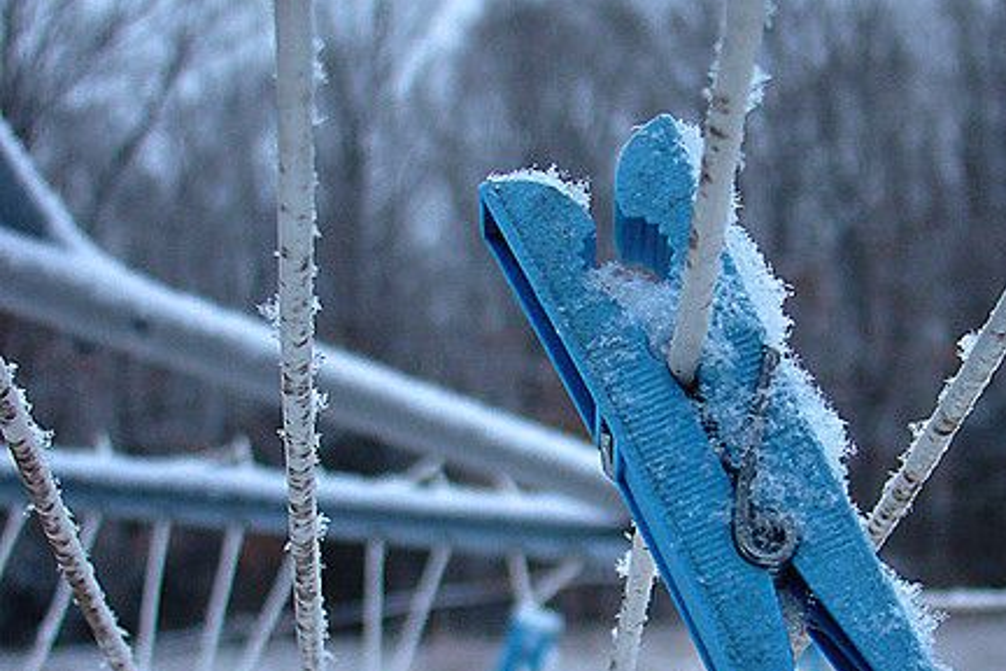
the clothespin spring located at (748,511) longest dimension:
2.1 centimeters
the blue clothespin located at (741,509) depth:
22.6 centimeters
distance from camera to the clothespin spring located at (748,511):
22.6 centimeters
